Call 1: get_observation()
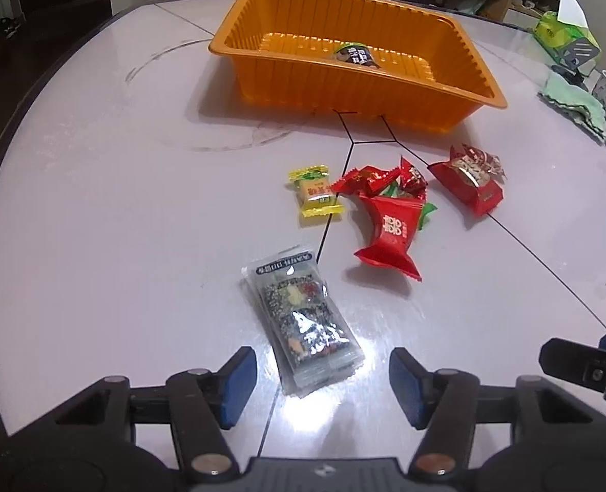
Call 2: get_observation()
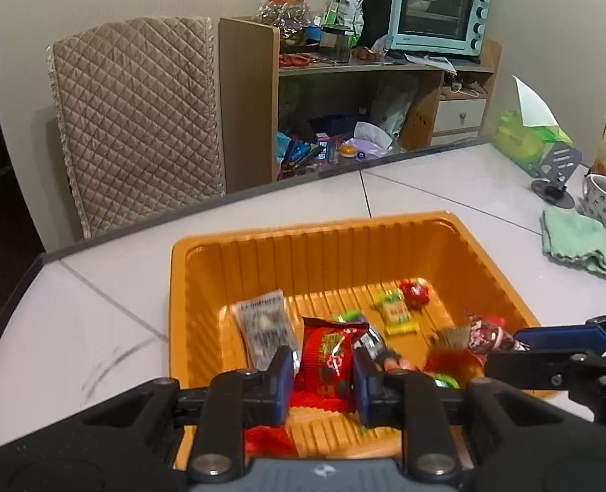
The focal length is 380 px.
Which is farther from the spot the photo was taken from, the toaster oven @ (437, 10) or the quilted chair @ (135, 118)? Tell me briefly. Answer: The toaster oven is the more distant one.
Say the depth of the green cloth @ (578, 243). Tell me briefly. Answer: Roughly 0.419 m from the viewpoint.
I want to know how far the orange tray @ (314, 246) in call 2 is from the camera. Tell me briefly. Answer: The depth is 0.347 m.
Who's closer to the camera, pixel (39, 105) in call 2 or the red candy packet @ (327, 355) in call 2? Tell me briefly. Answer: The red candy packet @ (327, 355) in call 2 is closer to the camera.
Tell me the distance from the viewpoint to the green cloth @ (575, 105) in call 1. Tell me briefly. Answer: It's about 0.434 m away.
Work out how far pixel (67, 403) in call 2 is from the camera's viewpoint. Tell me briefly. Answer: Pixel (67, 403) in call 2 sits about 0.261 m away.
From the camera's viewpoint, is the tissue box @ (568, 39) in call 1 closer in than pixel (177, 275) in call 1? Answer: No
